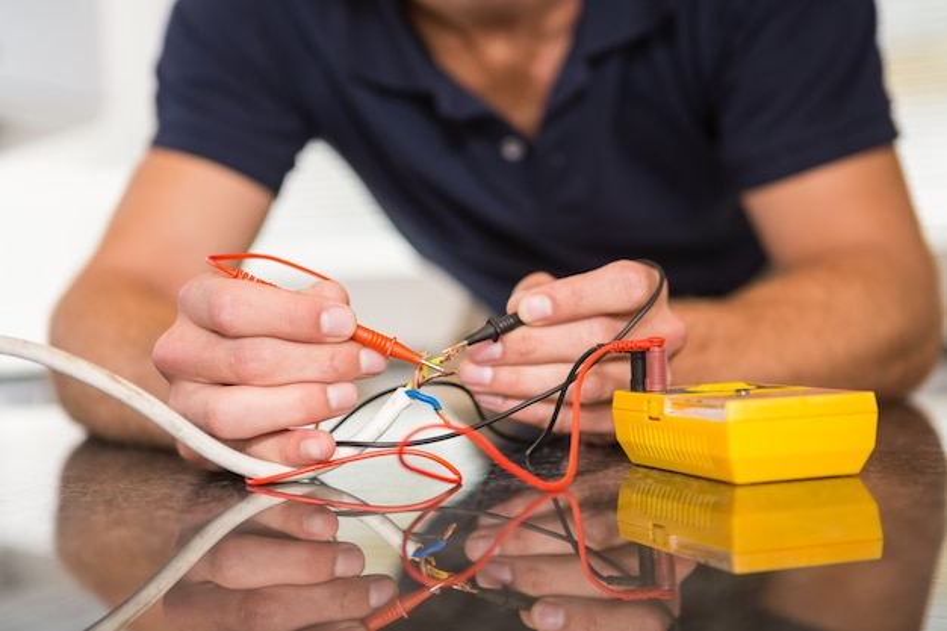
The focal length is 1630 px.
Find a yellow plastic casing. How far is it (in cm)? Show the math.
Pixel: (749, 430)
Endpoints: (616, 427), (873, 433)
Span in pixels = sqrt((873 - 616)^2 + (433 - 427)^2) = 257 px
Physical span: about 10.8 cm
Depth = focal length * physical span / span in pixels = 1630 * 10.8 / 257 = 68.5 cm
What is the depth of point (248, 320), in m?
0.73
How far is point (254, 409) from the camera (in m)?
0.73
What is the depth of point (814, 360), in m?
0.97
